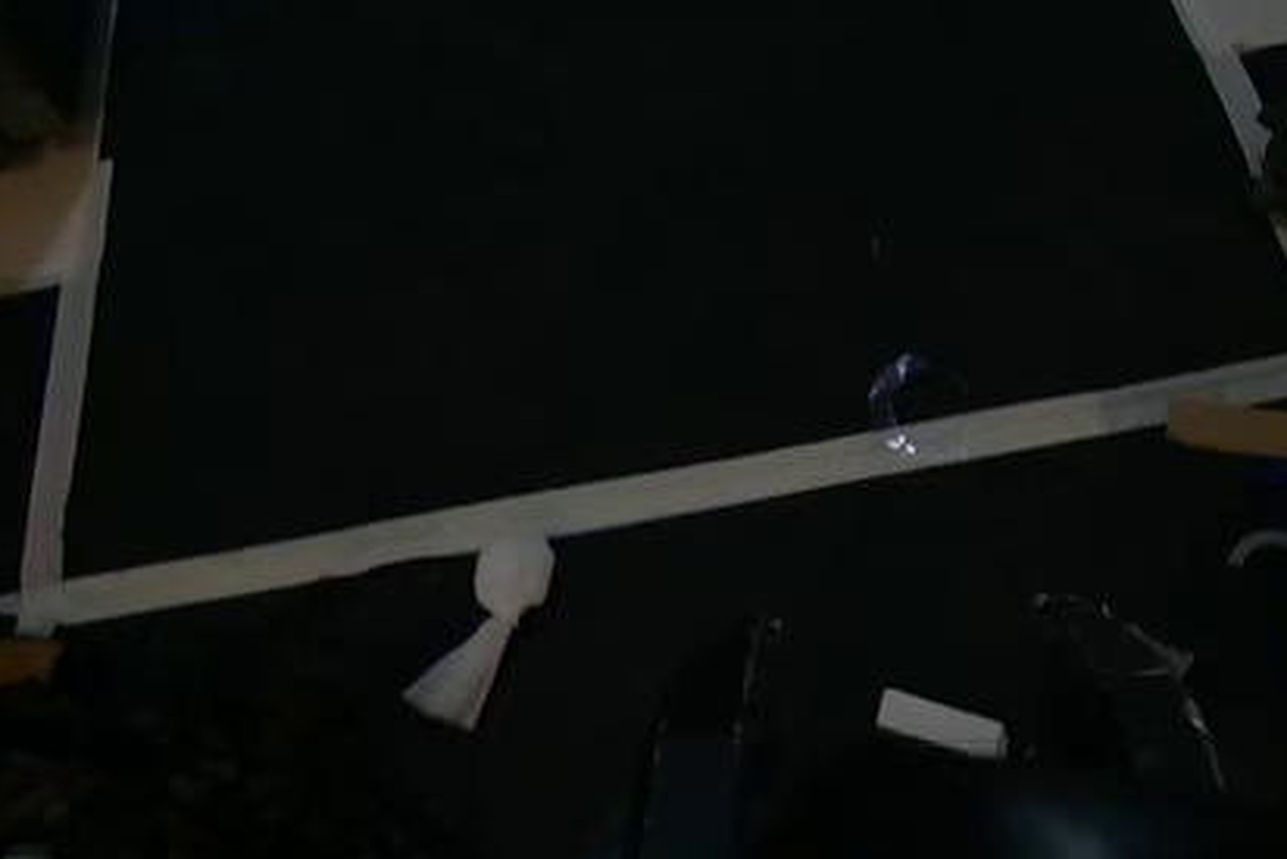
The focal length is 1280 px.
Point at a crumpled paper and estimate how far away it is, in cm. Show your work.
Position in the image: (482, 632)
Edge pixels: (436, 717), (533, 535)
Size in the image = √((533 - 436)² + (717 - 535)²) = 206 px
True size ≈ 13.0 cm
Distance from the camera = focal length · true size / size in the image = 1280 · 13.0 / 206 = 80.8 cm
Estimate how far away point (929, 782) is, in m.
0.11
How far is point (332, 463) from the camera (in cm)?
89.5
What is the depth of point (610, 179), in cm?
99.2
